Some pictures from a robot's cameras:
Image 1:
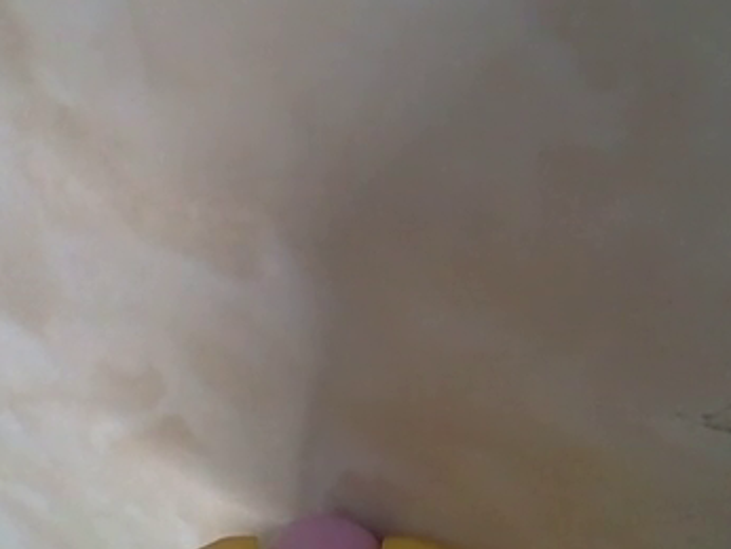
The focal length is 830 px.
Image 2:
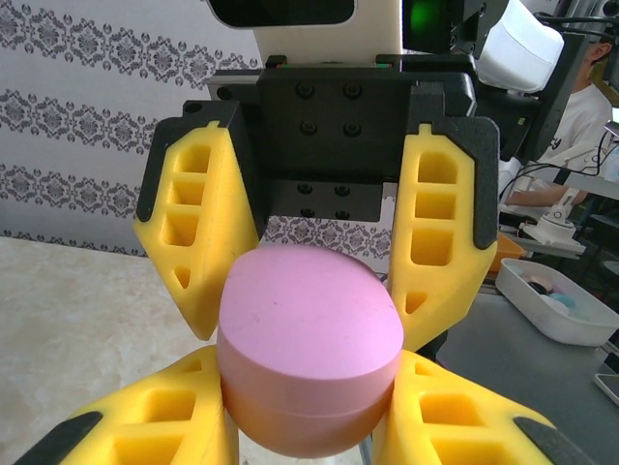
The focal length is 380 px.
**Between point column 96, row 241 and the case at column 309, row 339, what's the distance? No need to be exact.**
Just about 804 mm.

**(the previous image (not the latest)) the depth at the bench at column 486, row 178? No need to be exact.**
About 69 mm from the camera.

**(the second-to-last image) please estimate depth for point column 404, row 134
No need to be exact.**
I'd say 71 mm.

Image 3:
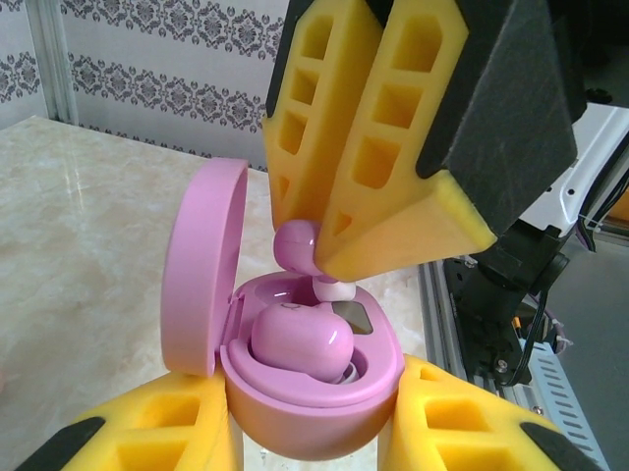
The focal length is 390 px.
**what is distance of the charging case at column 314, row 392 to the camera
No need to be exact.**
About 69 mm from the camera.

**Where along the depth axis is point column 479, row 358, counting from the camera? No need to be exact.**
416 mm, roughly.

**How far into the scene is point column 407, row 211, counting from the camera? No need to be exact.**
72 mm.

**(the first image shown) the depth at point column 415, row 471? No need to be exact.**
87 mm, roughly.

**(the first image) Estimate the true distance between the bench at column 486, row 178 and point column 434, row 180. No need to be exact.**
I get 5 mm.

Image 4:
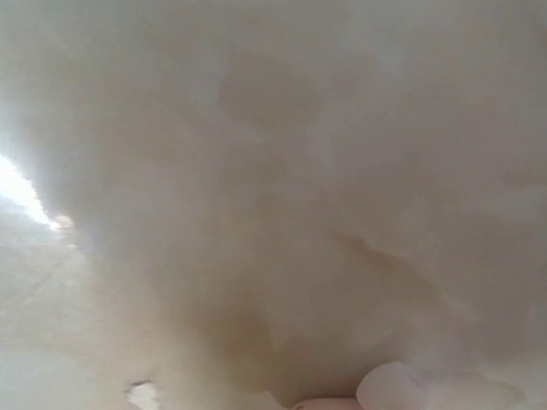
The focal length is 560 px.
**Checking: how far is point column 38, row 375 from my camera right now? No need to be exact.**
Close to 89 mm.

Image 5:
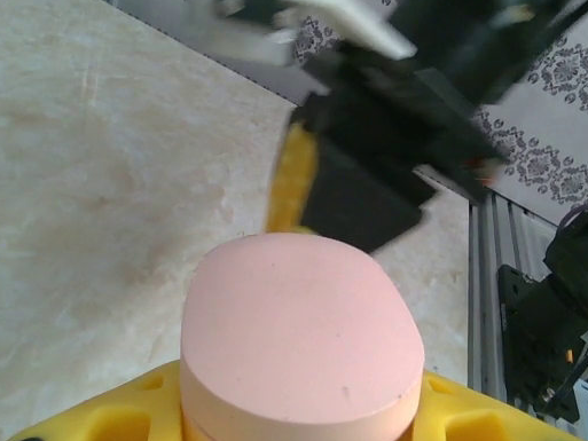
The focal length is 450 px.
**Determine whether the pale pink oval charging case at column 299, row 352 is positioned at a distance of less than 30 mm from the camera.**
no

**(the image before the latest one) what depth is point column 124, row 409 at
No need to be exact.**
Looks like 95 mm.

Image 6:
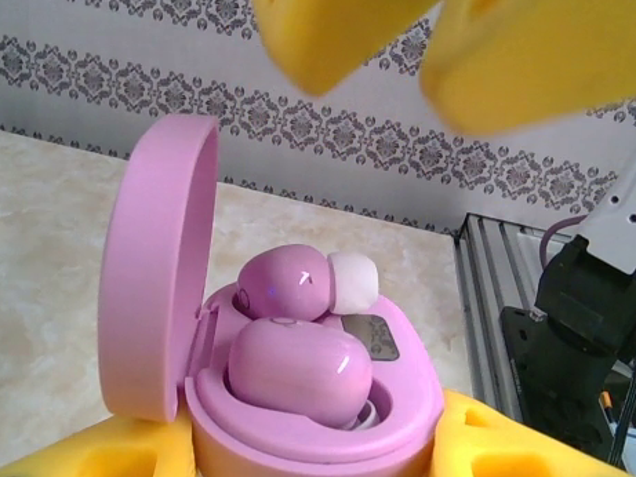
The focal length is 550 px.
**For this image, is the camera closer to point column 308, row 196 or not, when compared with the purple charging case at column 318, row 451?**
no

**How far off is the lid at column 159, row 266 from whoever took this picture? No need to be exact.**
About 66 mm from the camera.

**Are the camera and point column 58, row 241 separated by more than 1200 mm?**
no

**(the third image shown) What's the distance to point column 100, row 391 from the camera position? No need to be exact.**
Close to 317 mm.

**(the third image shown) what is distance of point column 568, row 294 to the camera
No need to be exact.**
It's roughly 556 mm from the lens.

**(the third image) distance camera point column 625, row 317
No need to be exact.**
Close to 537 mm.

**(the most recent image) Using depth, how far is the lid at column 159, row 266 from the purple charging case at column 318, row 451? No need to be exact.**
About 31 mm apart.

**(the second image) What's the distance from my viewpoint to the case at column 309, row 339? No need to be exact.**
Estimated at 72 mm.

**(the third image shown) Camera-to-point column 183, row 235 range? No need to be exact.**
Maybe 62 mm.

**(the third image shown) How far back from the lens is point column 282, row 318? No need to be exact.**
Close to 78 mm.

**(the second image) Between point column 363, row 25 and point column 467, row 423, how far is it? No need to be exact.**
It comes to 114 mm.

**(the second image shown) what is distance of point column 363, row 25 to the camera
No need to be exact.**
Point column 363, row 25 sits about 120 mm away.

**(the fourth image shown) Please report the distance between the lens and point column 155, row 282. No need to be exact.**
It's about 83 mm away.

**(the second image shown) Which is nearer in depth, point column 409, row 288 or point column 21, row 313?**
That would be point column 409, row 288.

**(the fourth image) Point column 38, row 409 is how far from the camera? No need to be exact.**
The camera is 92 mm from point column 38, row 409.

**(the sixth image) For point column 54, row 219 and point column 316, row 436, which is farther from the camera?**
Point column 54, row 219 is farther.

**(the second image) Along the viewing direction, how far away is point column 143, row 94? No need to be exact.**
Around 655 mm.

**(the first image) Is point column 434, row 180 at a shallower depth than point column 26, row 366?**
yes

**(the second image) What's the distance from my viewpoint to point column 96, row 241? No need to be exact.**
It's about 759 mm away.

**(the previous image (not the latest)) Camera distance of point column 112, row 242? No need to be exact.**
Somewhere near 362 mm.

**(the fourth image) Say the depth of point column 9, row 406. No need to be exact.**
91 mm from the camera.

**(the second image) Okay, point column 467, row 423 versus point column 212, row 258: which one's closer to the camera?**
It looks like point column 467, row 423 is nearer.

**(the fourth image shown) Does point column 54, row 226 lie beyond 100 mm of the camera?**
no

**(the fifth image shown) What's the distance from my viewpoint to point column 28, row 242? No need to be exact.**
Estimated at 331 mm.

